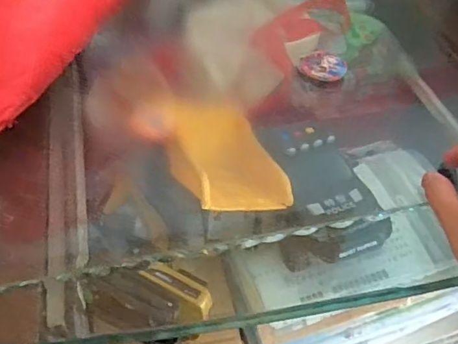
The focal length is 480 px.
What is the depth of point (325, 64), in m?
0.506
